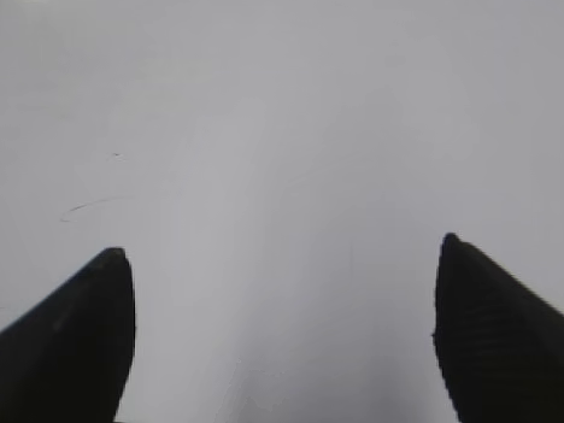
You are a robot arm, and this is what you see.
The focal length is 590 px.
Depth reading at the point at <503, 398>, in centimetres?
9 centimeters.

How far off is the point at <503, 398> from the point at <427, 271>, in centimetres?
28 centimeters.

Please report the distance between the lens and the point at <494, 358>. Answer in centimetres.
10 centimeters.

